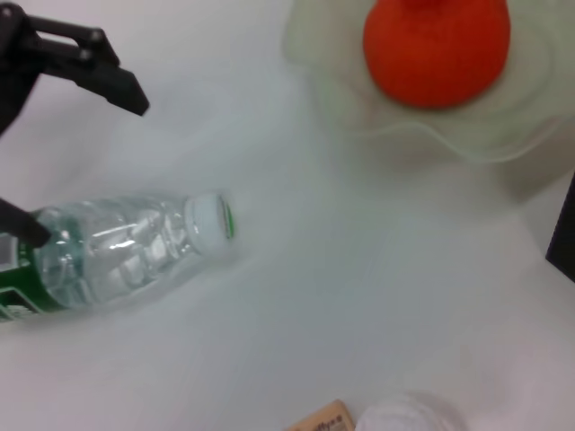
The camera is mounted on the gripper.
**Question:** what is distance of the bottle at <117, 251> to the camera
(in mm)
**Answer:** 294 mm

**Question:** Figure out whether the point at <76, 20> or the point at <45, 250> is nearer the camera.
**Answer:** The point at <45, 250>

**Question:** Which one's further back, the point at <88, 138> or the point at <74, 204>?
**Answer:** The point at <88, 138>

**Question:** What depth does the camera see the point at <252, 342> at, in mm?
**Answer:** 291 mm

